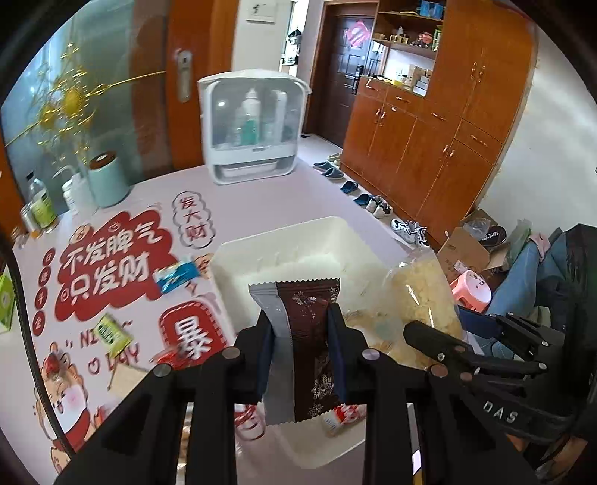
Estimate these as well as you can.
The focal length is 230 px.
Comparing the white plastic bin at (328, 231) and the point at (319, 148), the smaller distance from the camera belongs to the white plastic bin at (328, 231).
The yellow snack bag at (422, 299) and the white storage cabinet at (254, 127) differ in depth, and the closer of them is the yellow snack bag.
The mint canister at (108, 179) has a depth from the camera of 16.6 in.
